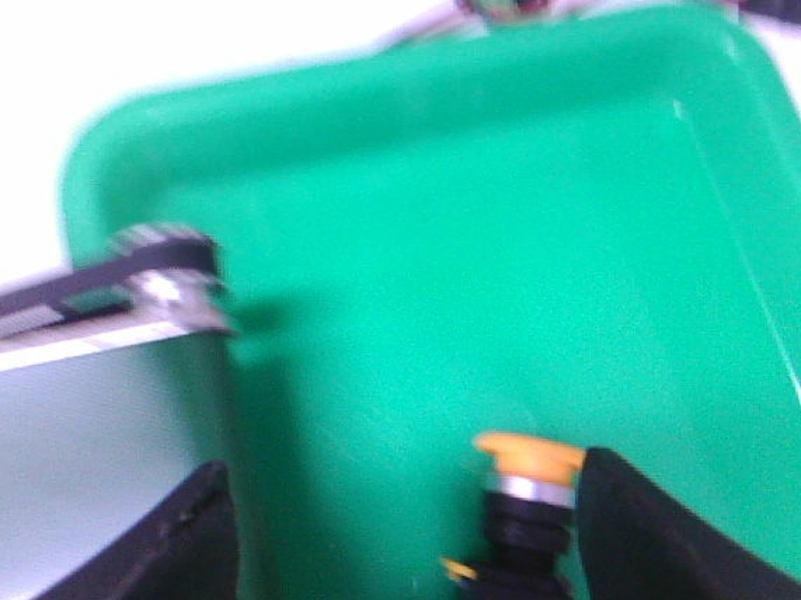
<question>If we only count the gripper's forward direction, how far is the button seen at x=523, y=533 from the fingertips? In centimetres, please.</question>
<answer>roughly 7.0 cm</answer>
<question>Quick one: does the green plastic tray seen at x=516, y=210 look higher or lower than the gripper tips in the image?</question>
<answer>higher</answer>
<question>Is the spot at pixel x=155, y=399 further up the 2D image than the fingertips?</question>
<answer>yes</answer>
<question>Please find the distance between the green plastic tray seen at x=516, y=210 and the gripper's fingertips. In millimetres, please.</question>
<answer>roughly 174 mm</answer>
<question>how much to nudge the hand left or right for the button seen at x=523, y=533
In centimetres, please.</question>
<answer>right: 3.3 cm</answer>
